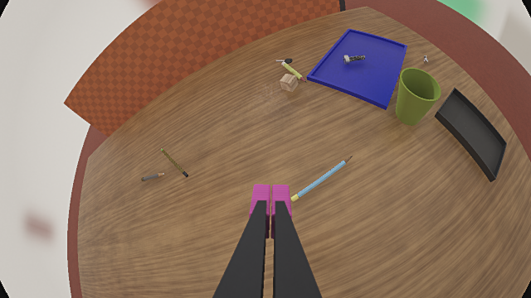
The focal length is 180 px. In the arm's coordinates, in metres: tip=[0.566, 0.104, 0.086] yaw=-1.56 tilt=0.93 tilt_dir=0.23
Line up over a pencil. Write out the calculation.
Pencil: pixel (319, 180)
Going straight down, the gripper lands at: (303, 222)
Gap right in the picture ~ 0.029 m
Gap up in the picture ~ 0.063 m
Picture right, in the arm's axes = (cos(yaw), sin(yaw)) = (cos(-1.56), sin(-1.56)) = (0.011, -1.000)
Picture up, in the arm's axes = (-sin(yaw), cos(yaw)) = (1.000, 0.011)
Move = gap right * picture right + gap up * picture up = 0.029 * (0.011, -1.000) + 0.063 * (1.000, 0.011) = (0.063, -0.028) m
Target = tip + move = (0.566, 0.104) + (0.063, -0.028) = (0.629, 0.076) m
Distance to move = sqrt(0.063**2 + (-0.028)**2) = 0.069 m
Lined up already (within 0.02 m)? 0.069 >= 0.02, so no
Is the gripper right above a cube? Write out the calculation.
Cube: pixel (289, 82)
Going straight down, the gripper lands at: (303, 222)
Gap right in the picture ~ -0.007 m
Gap up in the picture ~ 0.267 m
Picture right, in the arm's axes = (cos(yaw), sin(yaw)) = (cos(-1.56), sin(-1.56)) = (0.011, -1.000)
Picture up, in the arm's axes = (-sin(yaw), cos(yaw)) = (1.000, 0.011)
Move = gap right * picture right + gap up * picture up = -0.007 * (0.011, -1.000) + 0.267 * (1.000, 0.011) = (0.267, 0.010) m
Target = tip + move = (0.566, 0.104) + (0.267, 0.010) = (0.833, 0.114) m
Distance to move = sqrt(0.267**2 + 0.010**2) = 0.267 m
Lined up (within 0.02 m)? 0.267 >= 0.02, so no
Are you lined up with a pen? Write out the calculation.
Pen: pixel (174, 163)
Going straight down, the gripper lands at: (303, 222)
Gap right in the picture ~ -0.277 m
Gap up in the picture ~ 0.120 m
Picture right, in the arm's axes = (cos(yaw), sin(yaw)) = (cos(-1.56), sin(-1.56)) = (0.011, -1.000)
Picture up, in the arm's axes = (-sin(yaw), cos(yaw)) = (1.000, 0.011)
Move = gap right * picture right + gap up * picture up = -0.277 * (0.011, -1.000) + 0.120 * (1.000, 0.011) = (0.117, 0.278) m
Target = tip + move = (0.566, 0.104) + (0.117, 0.278) = (0.683, 0.382) m
Distance to move = sqrt(0.117**2 + 0.278**2) = 0.302 m
Lined up (within 0.02 m)? 0.302 >= 0.02, so no
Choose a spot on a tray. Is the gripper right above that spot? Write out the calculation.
Tray: pixel (365, 73)
Going straight down, the gripper lands at: (303, 222)
Gap right in the picture ~ 0.166 m
Gap up in the picture ~ 0.291 m
Picture right, in the arm's axes = (cos(yaw), sin(yaw)) = (cos(-1.56), sin(-1.56)) = (0.011, -1.000)
Picture up, in the arm's axes = (-sin(yaw), cos(yaw)) = (1.000, 0.011)
Move = gap right * picture right + gap up * picture up = 0.166 * (0.011, -1.000) + 0.291 * (1.000, 0.011) = (0.293, -0.163) m
Target = tip + move = (0.566, 0.104) + (0.293, -0.163) = (0.859, -0.059) m
Distance to move = sqrt(0.293**2 + (-0.163)**2) = 0.335 m
Lined up (within 0.02 m)? 0.335 >= 0.02, so no
